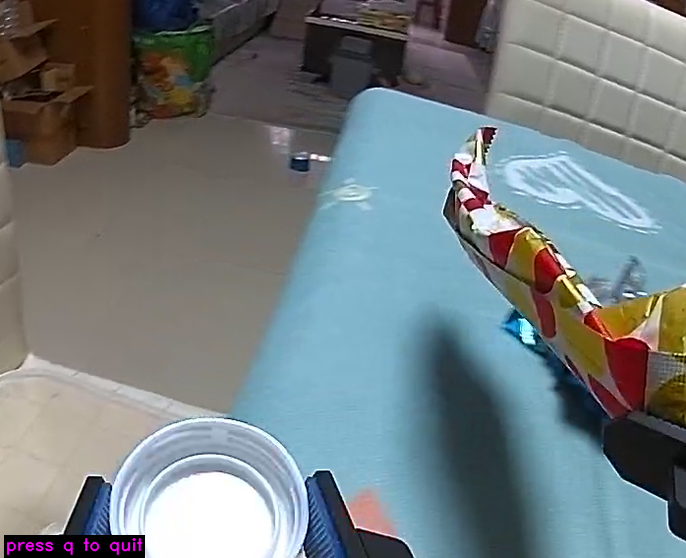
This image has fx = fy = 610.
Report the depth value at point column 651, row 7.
Roughly 2.3 feet
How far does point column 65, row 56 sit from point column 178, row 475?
Roughly 7.5 feet
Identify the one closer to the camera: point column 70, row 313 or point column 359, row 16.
Point column 70, row 313
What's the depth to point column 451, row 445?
Roughly 0.8 feet
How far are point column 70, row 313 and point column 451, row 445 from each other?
Roughly 4.5 feet
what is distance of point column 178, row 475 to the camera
Roughly 0.4 feet
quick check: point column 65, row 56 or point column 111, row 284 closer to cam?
Point column 111, row 284
